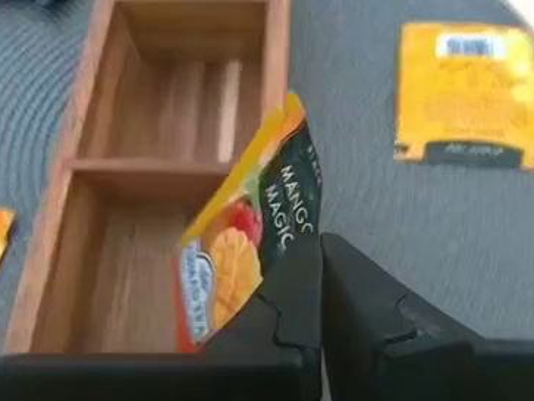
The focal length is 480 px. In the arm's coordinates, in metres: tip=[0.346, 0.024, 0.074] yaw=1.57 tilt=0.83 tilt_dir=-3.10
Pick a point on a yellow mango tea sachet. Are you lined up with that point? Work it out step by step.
Yellow mango tea sachet: pixel (247, 224)
Going straight down, the gripper lands at: (307, 319)
Offset right in the picture ≈ -0.018 m
Offset up in the picture ≈ 0.012 m
Picture right, in the arm's axes = (cos(yaw), sin(yaw)) = (cos(1.57), sin(1.57)) = (0.001, 1.000)
Picture up, in the arm's axes = (-sin(yaw), cos(yaw)) = (-1.000, 0.001)
Move = offset right * picture right + offset up * picture up = -0.018 * (0.001, 1.000) + 0.012 * (-1.000, 0.001) = (-0.012, -0.018) m
Target = tip + move = (0.346, 0.024) + (-0.012, -0.018) = (0.334, 0.006) m
Distance to move = sqrt((-0.012)^2 + (-0.018)^2) = 0.022 m
Lined up (within 0.02 m)? 0.022 >= 0.02, so no
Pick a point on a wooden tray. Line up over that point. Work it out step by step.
Wooden tray: pixel (93, 147)
Going straight down, the gripper lands at: (307, 319)
Offset right in the picture ≈ -0.079 m
Offset up in the picture ≈ 0.055 m
Picture right, in the arm's axes = (cos(yaw), sin(yaw)) = (cos(1.57), sin(1.57)) = (0.001, 1.000)
Picture up, in the arm's axes = (-sin(yaw), cos(yaw)) = (-1.000, 0.001)
Move = offset right * picture right + offset up * picture up = -0.079 * (0.001, 1.000) + 0.055 * (-1.000, 0.001) = (-0.055, -0.079) m
Target = tip + move = (0.346, 0.024) + (-0.055, -0.079) = (0.291, -0.055) m
Distance to move = sqrt((-0.055)^2 + (-0.079)^2) = 0.096 m
Lined up to begin with (within 0.02 m)? 0.096 >= 0.02, so no
